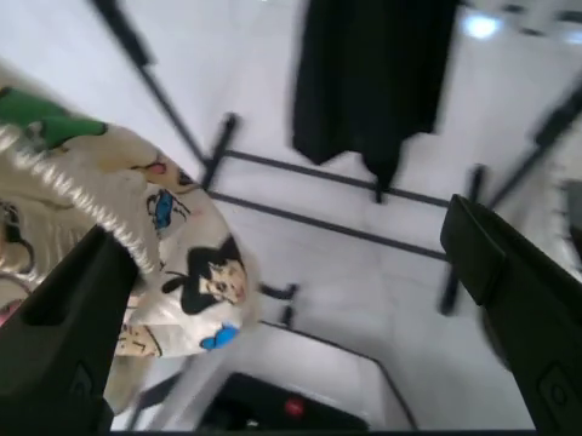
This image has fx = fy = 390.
Q1. Compare point column 549, row 159 with point column 414, row 264: which one is closer to the camera?
A1. Of point column 549, row 159 and point column 414, row 264, nearest the camera position is point column 549, row 159.

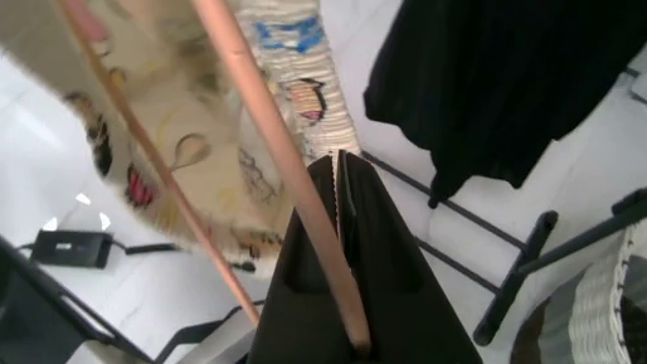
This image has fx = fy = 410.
Q2. Compare point column 551, row 358 with point column 560, row 168: which one is closer to the camera?
A2. Of point column 551, row 358 and point column 560, row 168, nearest the camera position is point column 551, row 358.

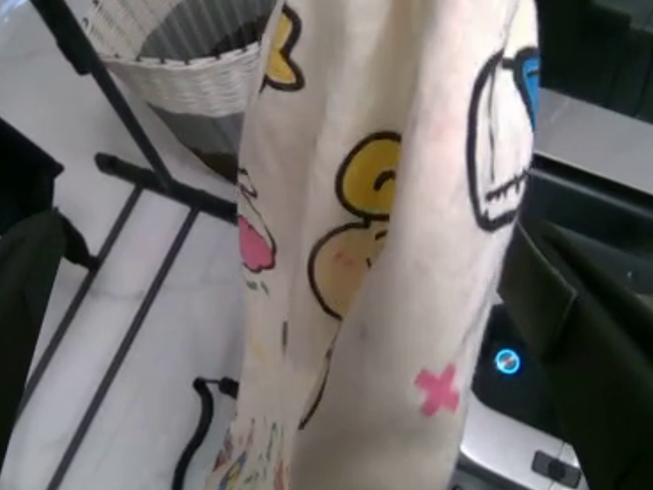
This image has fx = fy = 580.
Q3. Compare point column 209, row 156 with point column 112, row 144: which one is closer to the camera?
A3. Of point column 209, row 156 and point column 112, row 144, nearest the camera position is point column 209, row 156.

